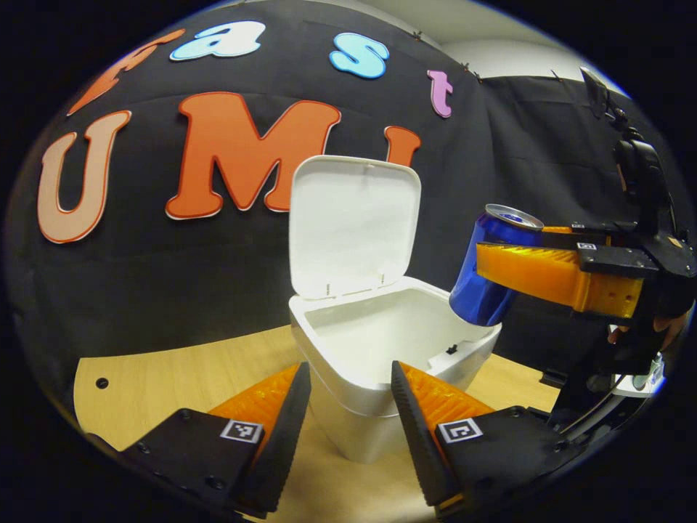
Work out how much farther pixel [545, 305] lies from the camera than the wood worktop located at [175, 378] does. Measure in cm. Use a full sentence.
Relative to the wood worktop located at [175, 378], pixel [545, 305] is further back by 23.1 centimeters.
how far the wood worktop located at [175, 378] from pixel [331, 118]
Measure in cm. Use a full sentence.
The distance of the wood worktop located at [175, 378] from pixel [331, 118] is about 80.0 centimeters.
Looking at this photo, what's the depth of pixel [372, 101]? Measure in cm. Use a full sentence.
Looking through the camera, pixel [372, 101] is about 50.6 centimeters away.
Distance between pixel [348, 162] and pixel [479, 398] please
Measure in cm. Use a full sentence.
Going straight from pixel [348, 162] to pixel [479, 398] covers 55.4 centimeters.
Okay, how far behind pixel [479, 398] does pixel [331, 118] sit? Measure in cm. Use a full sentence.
The offset in depth of pixel [331, 118] relative to pixel [479, 398] is 11.3 centimeters.
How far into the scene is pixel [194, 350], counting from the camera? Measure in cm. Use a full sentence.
The camera's distance to pixel [194, 350] comes out to 47.1 centimeters.
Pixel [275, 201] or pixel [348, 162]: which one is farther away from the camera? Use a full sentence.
Of pixel [275, 201] and pixel [348, 162], the more remote from the camera is pixel [275, 201].
